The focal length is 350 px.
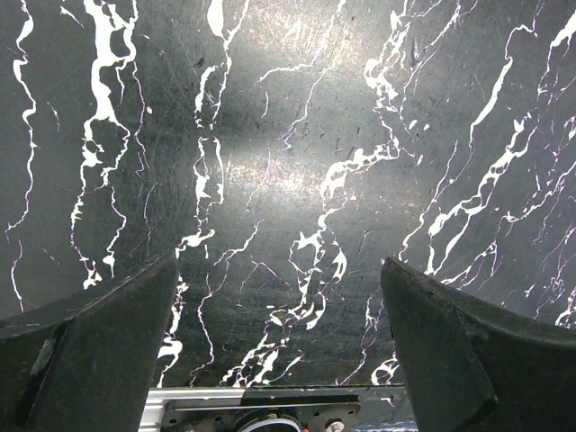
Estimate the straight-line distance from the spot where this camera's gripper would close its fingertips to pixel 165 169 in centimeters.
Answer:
10.9

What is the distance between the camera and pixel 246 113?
0.214 meters

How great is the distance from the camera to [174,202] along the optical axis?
0.745ft

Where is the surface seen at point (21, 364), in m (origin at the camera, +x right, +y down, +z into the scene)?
(-0.046, 0.026, 0.061)

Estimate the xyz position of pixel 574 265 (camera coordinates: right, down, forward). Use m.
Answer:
(0.305, 0.050, 0.363)

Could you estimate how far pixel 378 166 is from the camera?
0.253 m

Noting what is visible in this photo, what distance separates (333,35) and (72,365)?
20.7 centimetres

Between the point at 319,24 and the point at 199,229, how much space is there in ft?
0.483

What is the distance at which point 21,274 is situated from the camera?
0.223 m

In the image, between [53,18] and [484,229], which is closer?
[53,18]

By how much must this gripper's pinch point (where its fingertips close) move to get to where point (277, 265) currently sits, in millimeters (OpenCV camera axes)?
(-1, 17, 120)

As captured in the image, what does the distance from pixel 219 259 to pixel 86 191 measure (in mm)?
96

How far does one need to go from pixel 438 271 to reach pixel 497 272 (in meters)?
0.070

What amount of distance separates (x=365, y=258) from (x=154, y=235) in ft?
0.537

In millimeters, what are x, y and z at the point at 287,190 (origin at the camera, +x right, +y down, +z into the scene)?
(4, -19, 243)

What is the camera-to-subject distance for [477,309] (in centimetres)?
8.8

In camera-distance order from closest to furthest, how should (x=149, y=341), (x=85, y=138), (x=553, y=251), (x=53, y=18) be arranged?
(x=149, y=341) < (x=53, y=18) < (x=85, y=138) < (x=553, y=251)

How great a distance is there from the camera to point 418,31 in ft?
0.718

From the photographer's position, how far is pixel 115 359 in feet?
0.313

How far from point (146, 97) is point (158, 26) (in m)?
0.037

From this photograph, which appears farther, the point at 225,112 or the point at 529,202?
the point at 529,202

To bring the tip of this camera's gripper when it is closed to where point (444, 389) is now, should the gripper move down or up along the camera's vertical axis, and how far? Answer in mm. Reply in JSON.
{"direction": "down", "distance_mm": 25}

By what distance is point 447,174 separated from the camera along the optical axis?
0.892 ft

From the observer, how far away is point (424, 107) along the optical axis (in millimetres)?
242

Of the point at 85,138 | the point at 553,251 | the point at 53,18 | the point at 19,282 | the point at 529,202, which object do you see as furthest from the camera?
the point at 553,251

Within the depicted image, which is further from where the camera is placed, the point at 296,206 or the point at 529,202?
the point at 529,202

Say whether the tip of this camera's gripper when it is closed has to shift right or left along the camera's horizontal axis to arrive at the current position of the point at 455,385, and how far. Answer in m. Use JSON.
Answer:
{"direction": "right", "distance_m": 0.044}
